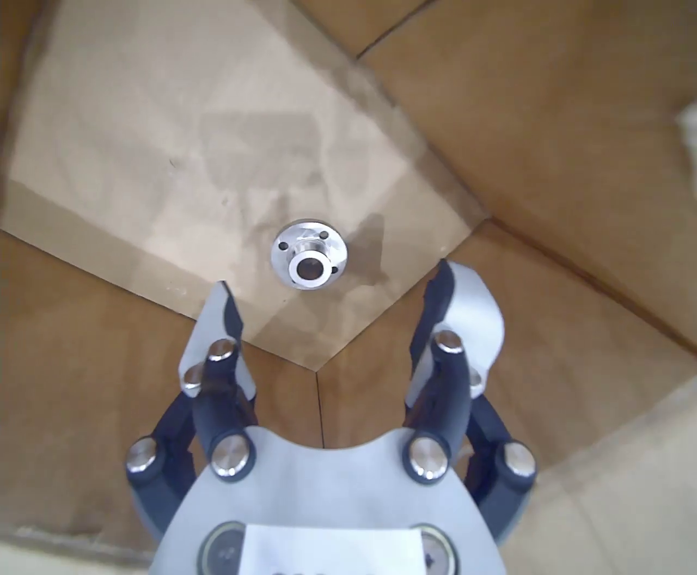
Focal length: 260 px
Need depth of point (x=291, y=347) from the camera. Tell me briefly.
The camera's distance to point (x=291, y=347) comes out to 250 millimeters.
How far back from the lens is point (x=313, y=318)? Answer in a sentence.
As far as I can tell, point (x=313, y=318) is 234 millimeters from the camera.
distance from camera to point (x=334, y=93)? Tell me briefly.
Point (x=334, y=93) lies at roughly 144 millimeters from the camera.
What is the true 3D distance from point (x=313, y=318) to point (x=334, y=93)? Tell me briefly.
The straight-line distance between point (x=313, y=318) and point (x=334, y=93) is 169 millimeters.
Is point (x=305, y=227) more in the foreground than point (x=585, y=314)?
Nope.
